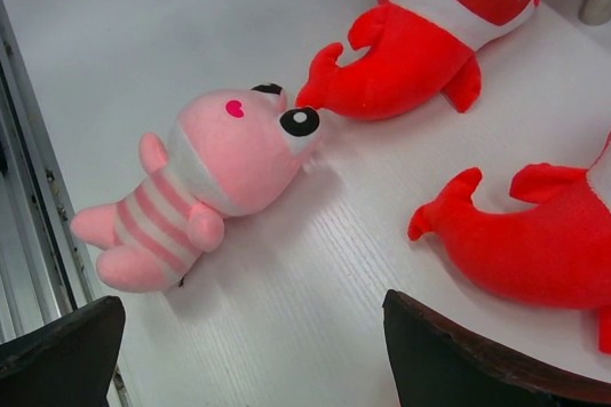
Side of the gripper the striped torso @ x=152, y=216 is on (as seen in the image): left
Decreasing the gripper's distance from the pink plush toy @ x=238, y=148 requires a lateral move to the left.
